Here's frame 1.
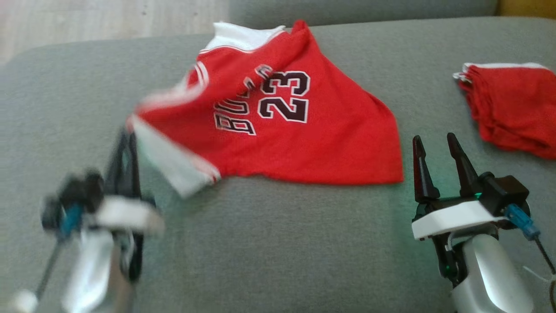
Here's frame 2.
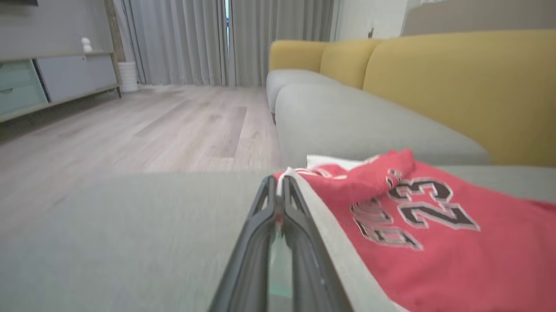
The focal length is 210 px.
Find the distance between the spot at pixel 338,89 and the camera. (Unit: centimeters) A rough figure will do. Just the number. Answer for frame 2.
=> 120
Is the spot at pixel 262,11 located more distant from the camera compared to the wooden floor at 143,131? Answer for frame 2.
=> yes
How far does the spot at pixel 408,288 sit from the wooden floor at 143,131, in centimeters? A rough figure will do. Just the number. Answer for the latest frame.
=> 174
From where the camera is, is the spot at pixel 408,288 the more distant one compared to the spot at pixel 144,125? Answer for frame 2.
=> no
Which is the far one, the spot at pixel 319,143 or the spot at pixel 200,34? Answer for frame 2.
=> spot at pixel 200,34
